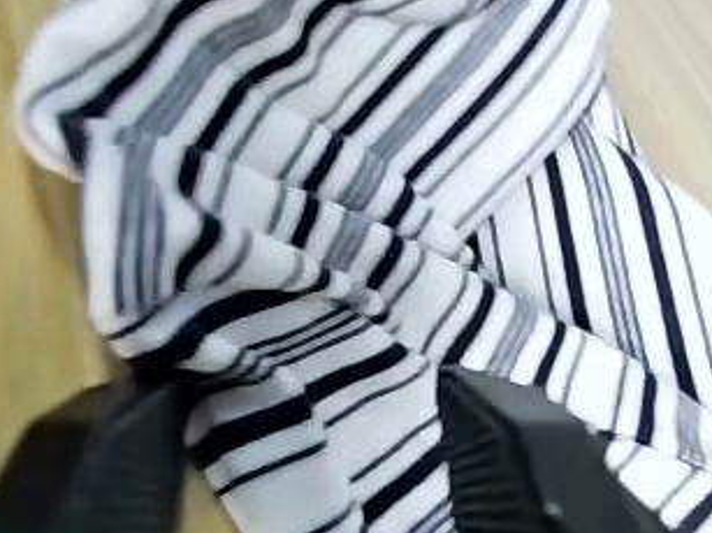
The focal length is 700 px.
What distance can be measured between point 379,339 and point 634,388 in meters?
0.07

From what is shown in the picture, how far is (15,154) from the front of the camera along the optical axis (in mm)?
112

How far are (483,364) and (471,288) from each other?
0.63 inches

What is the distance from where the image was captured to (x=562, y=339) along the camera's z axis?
0.531ft

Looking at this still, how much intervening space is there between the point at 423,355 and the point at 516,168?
0.06m

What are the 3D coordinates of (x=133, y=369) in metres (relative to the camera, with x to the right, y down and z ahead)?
(-0.033, 0.015, 0.101)

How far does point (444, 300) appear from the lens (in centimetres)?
14.4

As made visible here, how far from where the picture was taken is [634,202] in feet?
0.66

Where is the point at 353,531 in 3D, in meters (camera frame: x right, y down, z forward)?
(0.000, 0.040, 0.104)

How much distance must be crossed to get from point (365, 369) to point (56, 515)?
0.07m

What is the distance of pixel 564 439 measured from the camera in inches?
3.06

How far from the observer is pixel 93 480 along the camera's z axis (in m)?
0.07

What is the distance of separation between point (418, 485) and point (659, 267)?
0.351ft

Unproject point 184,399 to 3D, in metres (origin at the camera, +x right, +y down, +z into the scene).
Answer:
(-0.025, 0.020, 0.102)

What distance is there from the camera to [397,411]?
0.404 ft

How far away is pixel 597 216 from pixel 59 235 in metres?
0.14

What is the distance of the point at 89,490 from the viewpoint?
0.07 m

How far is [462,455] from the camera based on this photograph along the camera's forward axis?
0.09 m
